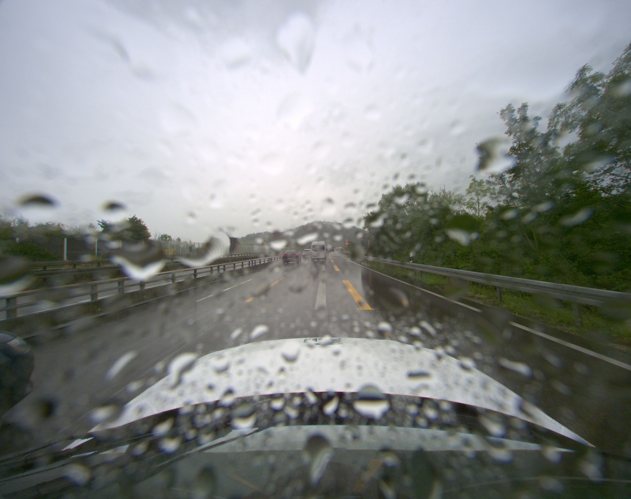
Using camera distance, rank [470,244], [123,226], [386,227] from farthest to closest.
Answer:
1. [123,226]
2. [386,227]
3. [470,244]

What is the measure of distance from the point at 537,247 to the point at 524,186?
8.56 feet

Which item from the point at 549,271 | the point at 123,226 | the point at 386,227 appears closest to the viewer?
the point at 549,271

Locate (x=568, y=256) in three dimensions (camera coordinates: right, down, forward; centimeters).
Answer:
(943, 32, 896)

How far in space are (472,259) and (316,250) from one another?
18.6 m

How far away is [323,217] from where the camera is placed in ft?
177

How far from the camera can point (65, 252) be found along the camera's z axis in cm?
3303

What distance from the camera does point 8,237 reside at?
99.6 feet

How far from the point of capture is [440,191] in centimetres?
1917

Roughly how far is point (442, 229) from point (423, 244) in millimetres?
3218

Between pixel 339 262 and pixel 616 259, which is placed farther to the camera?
pixel 339 262

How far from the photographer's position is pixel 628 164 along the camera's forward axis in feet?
25.2

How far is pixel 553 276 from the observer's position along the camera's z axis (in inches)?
336

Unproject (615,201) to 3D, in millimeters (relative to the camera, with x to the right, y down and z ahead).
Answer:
(8904, -1396, 7107)

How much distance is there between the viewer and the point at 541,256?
876 cm

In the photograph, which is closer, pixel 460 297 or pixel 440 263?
pixel 460 297

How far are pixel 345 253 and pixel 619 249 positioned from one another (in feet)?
182

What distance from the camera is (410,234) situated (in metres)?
23.6

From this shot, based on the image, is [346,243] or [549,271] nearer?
[549,271]

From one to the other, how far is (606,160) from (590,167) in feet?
3.72

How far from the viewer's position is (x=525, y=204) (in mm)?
9805

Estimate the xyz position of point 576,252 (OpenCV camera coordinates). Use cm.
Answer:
(922, 14, 848)

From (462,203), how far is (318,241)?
1653 cm
